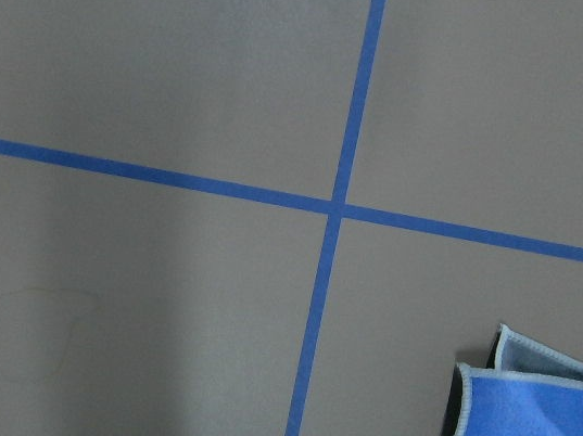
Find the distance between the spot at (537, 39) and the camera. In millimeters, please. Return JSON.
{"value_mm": 369}

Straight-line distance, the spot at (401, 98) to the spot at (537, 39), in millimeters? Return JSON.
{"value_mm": 109}

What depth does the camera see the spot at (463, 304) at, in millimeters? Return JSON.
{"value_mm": 377}

